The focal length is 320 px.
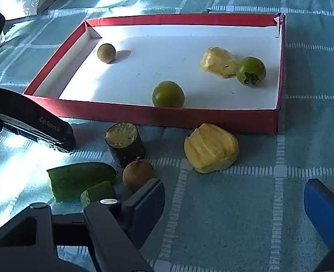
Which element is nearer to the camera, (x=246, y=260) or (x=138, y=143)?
(x=246, y=260)

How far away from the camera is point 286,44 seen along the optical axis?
1.350 ft

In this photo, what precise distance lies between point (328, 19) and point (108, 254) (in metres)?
0.500

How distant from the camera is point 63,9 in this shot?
0.608 meters

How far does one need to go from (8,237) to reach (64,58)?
0.421m

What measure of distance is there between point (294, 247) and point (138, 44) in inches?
13.87

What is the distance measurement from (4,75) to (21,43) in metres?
0.098

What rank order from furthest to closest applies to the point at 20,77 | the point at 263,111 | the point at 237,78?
1. the point at 20,77
2. the point at 237,78
3. the point at 263,111

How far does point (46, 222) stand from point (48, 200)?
0.255 metres

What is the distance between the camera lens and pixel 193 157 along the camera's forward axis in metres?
0.305

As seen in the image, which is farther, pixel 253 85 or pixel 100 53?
pixel 100 53

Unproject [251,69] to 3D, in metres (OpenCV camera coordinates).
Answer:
(0.092, -0.073, 0.343)

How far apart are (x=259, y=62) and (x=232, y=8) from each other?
0.659 ft

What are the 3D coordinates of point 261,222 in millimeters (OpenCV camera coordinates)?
(79, 75, 262)

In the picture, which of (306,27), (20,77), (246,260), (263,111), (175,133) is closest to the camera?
(246,260)

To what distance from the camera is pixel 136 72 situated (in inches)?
16.67

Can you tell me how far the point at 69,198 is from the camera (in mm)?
303

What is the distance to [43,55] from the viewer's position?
1.681 feet

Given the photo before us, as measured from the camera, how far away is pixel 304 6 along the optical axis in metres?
0.471

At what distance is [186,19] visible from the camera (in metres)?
0.449

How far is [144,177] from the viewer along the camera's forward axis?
294mm

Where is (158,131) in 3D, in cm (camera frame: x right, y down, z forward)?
(-0.9, -0.4, 35.1)

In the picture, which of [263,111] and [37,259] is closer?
[37,259]
